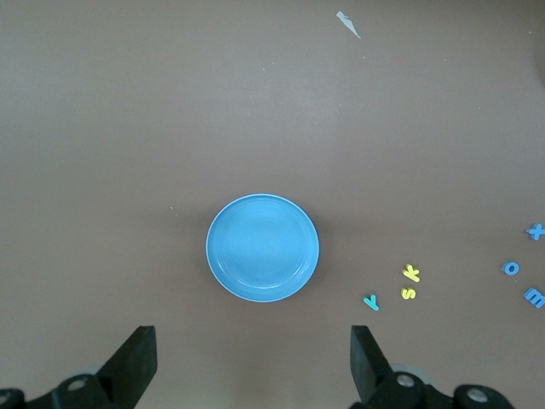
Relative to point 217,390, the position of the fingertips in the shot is higher.
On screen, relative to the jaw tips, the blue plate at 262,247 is higher.
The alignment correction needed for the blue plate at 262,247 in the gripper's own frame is 13 mm left and 47 mm down.
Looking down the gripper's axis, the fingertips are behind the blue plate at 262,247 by 432 mm.
